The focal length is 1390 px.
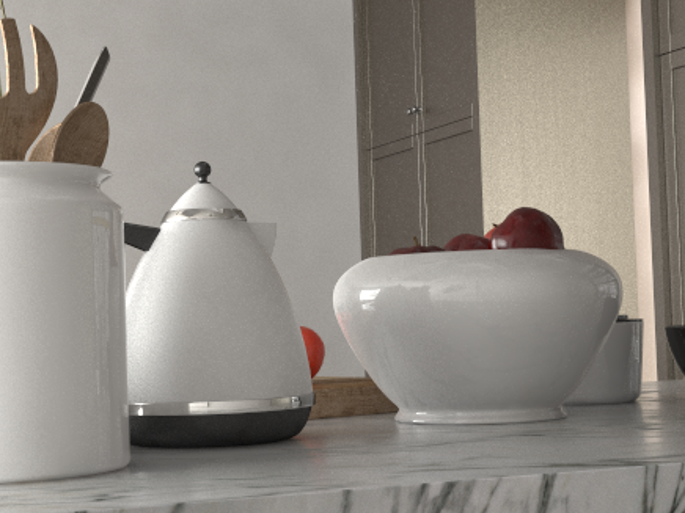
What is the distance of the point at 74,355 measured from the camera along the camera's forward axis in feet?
3.00

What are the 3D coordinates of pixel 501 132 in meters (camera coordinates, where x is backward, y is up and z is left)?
(-4.60, 0.41, -0.53)

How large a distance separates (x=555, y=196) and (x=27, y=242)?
12.7ft

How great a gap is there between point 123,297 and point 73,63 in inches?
212

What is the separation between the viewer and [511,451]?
1.00 m

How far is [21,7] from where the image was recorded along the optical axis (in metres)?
6.10

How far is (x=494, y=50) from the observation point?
4.61 meters

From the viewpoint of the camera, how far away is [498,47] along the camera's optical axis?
15.1 ft

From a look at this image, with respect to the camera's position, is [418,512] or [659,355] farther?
[659,355]

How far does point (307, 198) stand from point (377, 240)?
1.16 metres

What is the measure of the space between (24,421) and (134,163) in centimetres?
543

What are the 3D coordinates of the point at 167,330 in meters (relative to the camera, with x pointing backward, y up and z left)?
(-1.10, -0.06, 0.14)

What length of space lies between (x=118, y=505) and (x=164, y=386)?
33cm

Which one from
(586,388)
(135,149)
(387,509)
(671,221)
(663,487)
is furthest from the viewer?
(135,149)

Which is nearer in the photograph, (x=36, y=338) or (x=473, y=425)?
(x=36, y=338)

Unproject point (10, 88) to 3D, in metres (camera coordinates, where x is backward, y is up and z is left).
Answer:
(-0.90, 0.11, 0.21)

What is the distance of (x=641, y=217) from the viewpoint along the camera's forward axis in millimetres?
4853

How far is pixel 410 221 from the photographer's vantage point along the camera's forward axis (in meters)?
5.16

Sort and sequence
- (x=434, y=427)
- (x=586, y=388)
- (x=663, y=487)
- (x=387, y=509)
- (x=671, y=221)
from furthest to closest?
(x=671, y=221) > (x=586, y=388) > (x=434, y=427) > (x=663, y=487) > (x=387, y=509)

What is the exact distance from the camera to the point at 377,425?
127cm

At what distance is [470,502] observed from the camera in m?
0.83

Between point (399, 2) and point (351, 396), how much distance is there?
3.97 metres

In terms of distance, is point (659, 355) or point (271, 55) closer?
point (659, 355)
